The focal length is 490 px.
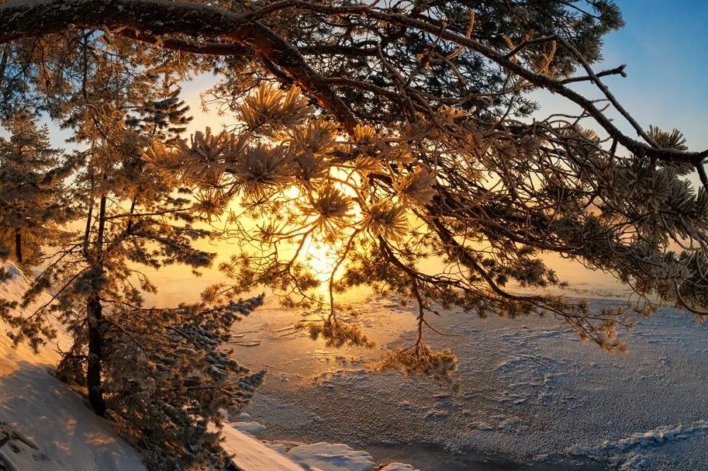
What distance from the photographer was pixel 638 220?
2.35 m

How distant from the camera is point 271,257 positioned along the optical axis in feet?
14.1

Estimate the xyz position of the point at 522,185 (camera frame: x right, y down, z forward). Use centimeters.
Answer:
(94, -28, 278)

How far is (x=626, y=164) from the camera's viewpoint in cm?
225

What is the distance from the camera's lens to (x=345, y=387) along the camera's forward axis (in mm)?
15522

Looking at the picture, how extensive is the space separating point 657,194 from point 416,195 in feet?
3.45

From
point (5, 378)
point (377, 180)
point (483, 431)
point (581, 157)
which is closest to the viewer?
point (581, 157)

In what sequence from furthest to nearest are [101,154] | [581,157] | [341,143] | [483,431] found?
[483,431] → [101,154] → [581,157] → [341,143]

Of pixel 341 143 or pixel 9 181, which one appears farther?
pixel 9 181

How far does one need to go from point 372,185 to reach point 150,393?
20.1 feet

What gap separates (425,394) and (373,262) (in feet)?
36.6

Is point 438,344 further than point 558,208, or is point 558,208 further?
point 438,344

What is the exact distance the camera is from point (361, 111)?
4881 mm

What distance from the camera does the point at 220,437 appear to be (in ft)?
28.3

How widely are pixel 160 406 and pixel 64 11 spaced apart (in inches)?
250

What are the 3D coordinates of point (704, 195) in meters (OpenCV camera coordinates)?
(1.45, -0.16, 2.08)

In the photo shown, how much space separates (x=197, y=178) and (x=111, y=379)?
6759 mm

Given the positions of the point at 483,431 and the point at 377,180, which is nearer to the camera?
the point at 377,180

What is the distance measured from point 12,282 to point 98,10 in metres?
17.7

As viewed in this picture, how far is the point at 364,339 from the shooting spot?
5.54 metres

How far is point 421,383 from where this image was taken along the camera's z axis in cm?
1606

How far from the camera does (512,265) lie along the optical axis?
4.91 m

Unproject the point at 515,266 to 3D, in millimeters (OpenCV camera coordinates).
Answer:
(1574, 306, 4818)
